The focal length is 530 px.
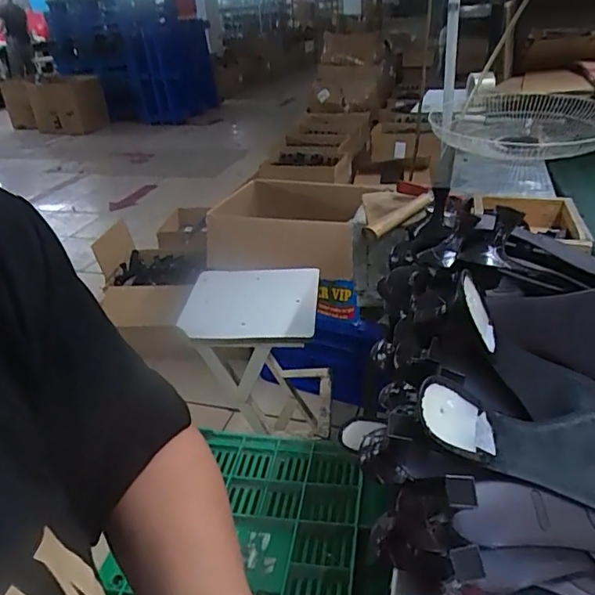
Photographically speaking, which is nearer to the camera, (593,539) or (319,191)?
(593,539)

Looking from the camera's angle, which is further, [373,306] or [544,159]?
[544,159]

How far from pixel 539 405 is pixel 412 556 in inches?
6.18

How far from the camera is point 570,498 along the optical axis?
380 millimetres

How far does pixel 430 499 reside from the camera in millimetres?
370

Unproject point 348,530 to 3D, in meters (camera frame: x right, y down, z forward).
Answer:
(0.066, 0.301, 0.687)

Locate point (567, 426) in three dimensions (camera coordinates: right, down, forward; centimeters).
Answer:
(20.9, 10.0, 41.3)

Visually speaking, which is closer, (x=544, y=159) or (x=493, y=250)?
(x=493, y=250)

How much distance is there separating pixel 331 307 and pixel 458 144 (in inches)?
23.62

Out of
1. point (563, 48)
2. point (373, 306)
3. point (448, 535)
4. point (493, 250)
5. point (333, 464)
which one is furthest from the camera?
point (563, 48)

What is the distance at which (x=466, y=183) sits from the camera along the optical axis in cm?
116.7

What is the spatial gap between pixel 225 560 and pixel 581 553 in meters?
0.248

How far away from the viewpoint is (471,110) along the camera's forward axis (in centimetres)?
168.1

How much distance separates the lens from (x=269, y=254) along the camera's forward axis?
66.42 inches

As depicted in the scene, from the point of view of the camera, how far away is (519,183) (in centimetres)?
110.2

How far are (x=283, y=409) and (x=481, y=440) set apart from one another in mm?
1379

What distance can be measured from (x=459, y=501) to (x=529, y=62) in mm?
1791

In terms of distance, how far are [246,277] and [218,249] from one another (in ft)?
1.347

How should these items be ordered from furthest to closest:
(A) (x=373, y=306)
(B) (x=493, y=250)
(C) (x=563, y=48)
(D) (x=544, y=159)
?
(C) (x=563, y=48) > (D) (x=544, y=159) > (A) (x=373, y=306) > (B) (x=493, y=250)

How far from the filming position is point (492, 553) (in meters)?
0.359

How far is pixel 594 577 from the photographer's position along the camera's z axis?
361 millimetres

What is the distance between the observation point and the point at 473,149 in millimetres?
1334

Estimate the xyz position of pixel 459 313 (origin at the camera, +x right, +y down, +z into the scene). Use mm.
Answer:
(125, 12, 408)
